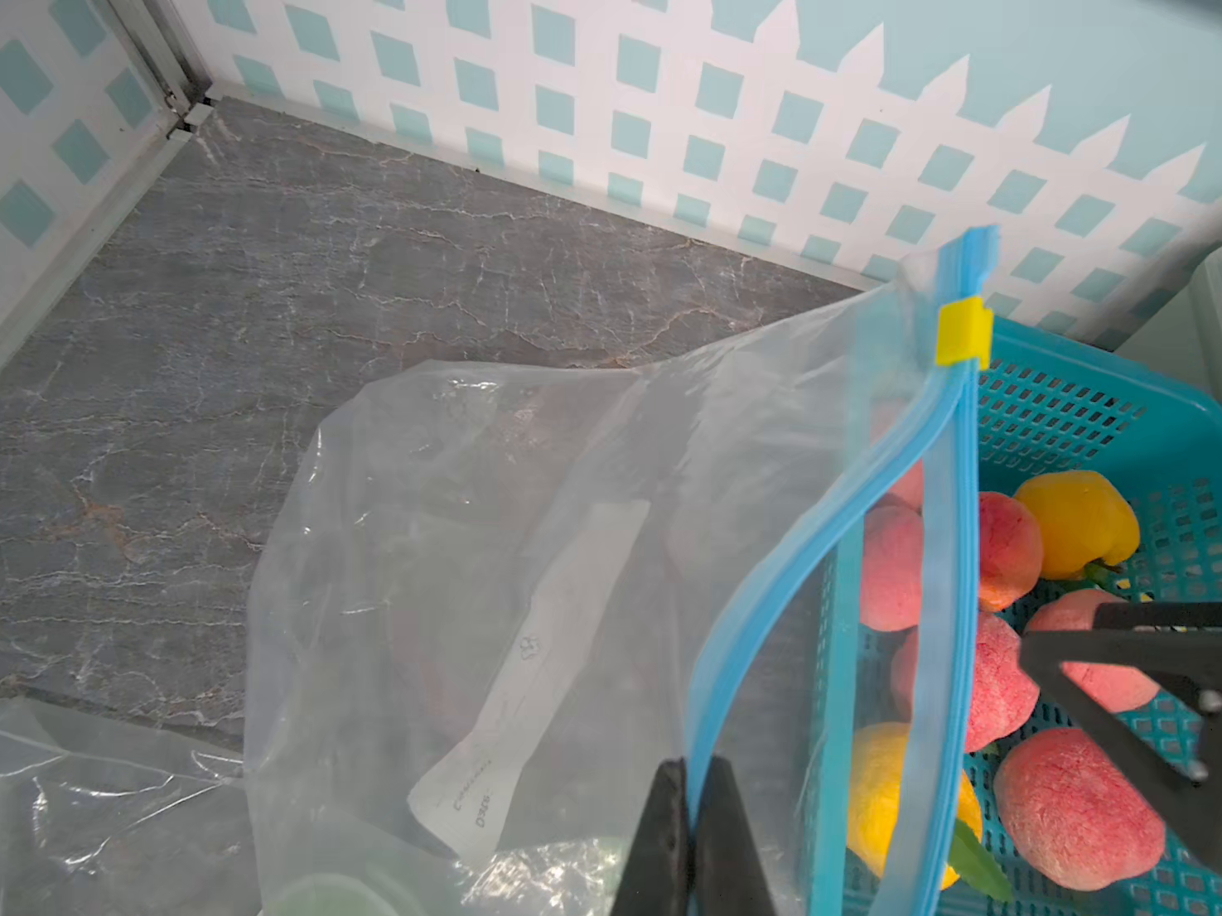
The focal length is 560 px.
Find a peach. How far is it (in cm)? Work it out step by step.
Position in the image: (1012, 536)
Edge pixels: (1010, 498), (1010, 604)
Size in the image = 604 - 498 = 106 px
Actual size: about 6.0 cm
Depth = focal length * actual size / size in the image = 560 * 6.0 / 106 = 31.7 cm
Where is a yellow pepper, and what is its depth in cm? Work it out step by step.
Position in the image: (1084, 515)
Edge pixels: (1064, 471), (1093, 560)
Size in the image = sqrt((1093 - 1064)^2 + (560 - 471)^2) = 94 px
Actual size: about 5.8 cm
Depth = focal length * actual size / size in the image = 560 * 5.8 / 94 = 34.6 cm
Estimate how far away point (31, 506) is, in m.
0.296
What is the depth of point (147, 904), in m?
0.246
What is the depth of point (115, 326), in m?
0.341
